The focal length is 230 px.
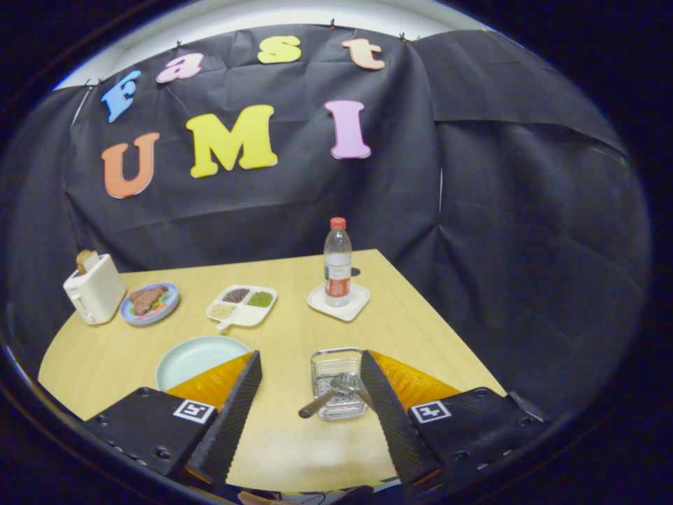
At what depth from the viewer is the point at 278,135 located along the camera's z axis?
0.763 m

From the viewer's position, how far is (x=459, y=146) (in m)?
0.760

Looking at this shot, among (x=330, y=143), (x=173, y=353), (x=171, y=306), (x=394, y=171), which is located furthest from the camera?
(x=394, y=171)

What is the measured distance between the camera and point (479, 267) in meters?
0.808

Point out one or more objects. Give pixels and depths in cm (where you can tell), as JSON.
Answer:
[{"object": "pale green plate", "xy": [200, 356], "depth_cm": 33.2}, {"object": "wire cutlery holder", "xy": [338, 381]}, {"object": "light wooden table", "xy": [285, 435]}, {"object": "black cloth", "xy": [285, 203], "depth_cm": 87.0}]

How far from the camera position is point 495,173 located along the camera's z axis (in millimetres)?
653

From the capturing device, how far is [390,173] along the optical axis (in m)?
0.916

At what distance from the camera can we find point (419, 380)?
93 mm

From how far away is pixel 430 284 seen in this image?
1.101 metres

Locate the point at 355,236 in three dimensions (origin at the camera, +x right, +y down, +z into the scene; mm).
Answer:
(83, -84, 1002)

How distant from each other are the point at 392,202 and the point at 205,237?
0.817 m

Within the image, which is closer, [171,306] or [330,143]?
[171,306]

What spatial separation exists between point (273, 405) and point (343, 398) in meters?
0.114

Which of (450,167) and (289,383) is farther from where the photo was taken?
(450,167)

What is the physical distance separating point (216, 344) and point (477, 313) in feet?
3.233

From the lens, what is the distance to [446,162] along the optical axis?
853mm

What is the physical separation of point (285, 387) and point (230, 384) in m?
0.283

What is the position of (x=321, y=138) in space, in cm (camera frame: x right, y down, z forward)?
(-5.2, -53.1, 80.8)
